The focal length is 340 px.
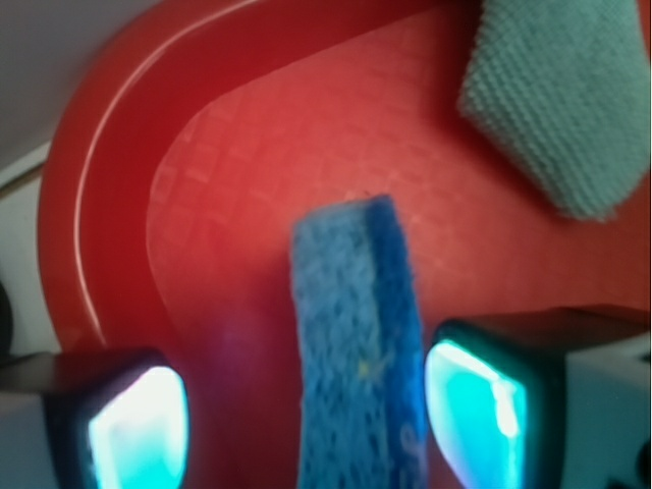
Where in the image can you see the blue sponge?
[356,347]

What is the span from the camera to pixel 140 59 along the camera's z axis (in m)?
0.075

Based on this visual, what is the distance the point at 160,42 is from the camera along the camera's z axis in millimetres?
75

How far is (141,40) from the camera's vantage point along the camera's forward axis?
0.075 m

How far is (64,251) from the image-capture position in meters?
0.074

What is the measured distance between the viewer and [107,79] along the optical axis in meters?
0.075

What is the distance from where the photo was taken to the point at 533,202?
93mm
